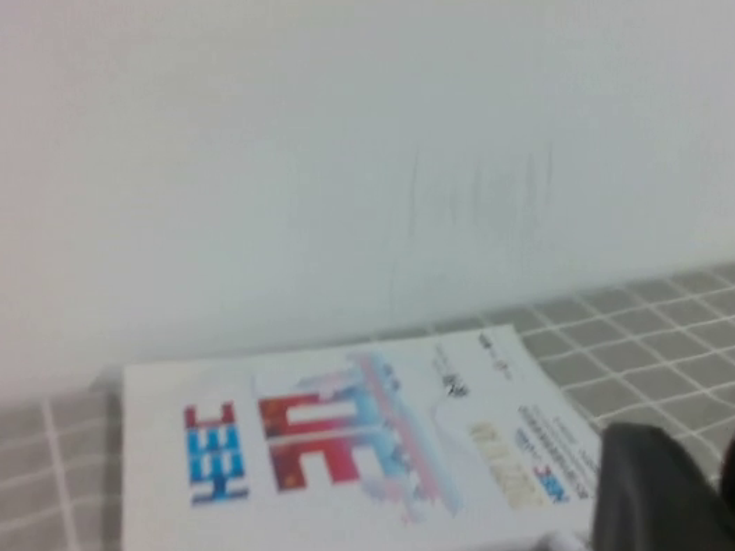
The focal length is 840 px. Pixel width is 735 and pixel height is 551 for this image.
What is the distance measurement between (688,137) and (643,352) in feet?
0.65

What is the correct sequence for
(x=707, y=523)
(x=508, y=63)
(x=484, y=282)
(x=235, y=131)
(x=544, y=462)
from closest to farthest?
1. (x=707, y=523)
2. (x=544, y=462)
3. (x=235, y=131)
4. (x=508, y=63)
5. (x=484, y=282)

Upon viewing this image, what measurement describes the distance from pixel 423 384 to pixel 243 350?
146 mm

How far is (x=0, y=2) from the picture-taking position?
1.576 feet

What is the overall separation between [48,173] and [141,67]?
8.8 centimetres

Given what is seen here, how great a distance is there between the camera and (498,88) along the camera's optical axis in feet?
2.08

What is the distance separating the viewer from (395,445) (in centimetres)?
52.1

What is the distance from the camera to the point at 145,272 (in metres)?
0.59

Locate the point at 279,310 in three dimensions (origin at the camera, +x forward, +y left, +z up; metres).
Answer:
(0.641, 0.067, -0.027)

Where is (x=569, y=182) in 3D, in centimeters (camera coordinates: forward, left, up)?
(69.5, -16.5, 7.6)

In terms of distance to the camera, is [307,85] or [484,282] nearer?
[307,85]

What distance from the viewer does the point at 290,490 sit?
19.01 inches

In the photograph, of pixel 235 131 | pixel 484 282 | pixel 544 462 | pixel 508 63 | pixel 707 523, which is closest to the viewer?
pixel 707 523

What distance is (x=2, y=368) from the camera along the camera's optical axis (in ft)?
1.89

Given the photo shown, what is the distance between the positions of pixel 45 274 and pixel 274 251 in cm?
15.6

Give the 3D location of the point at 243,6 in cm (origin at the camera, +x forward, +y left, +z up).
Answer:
(53.6, 7.7, 16.8)

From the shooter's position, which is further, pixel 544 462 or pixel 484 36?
pixel 484 36

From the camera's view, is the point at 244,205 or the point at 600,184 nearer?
the point at 244,205

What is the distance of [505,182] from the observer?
670 mm

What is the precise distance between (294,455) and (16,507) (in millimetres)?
161

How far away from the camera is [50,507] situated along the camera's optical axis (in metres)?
0.48

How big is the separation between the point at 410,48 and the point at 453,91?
4.9 centimetres

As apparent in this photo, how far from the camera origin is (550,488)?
48.7 centimetres
